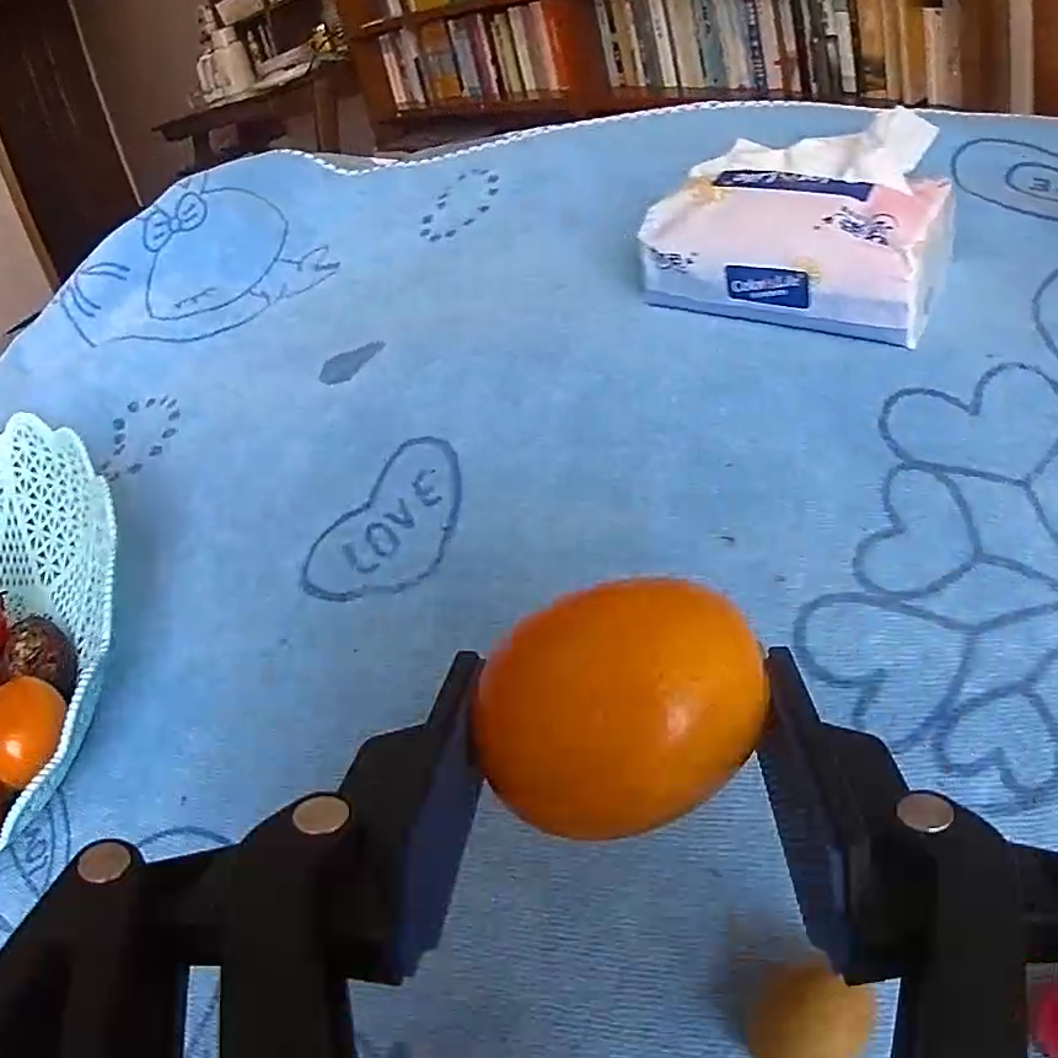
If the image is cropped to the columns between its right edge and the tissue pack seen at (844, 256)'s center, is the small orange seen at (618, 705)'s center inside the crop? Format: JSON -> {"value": "no"}
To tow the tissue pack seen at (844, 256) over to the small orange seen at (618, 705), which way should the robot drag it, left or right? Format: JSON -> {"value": "left"}
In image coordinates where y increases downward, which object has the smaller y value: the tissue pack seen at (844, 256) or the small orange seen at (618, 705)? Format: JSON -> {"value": "the tissue pack"}
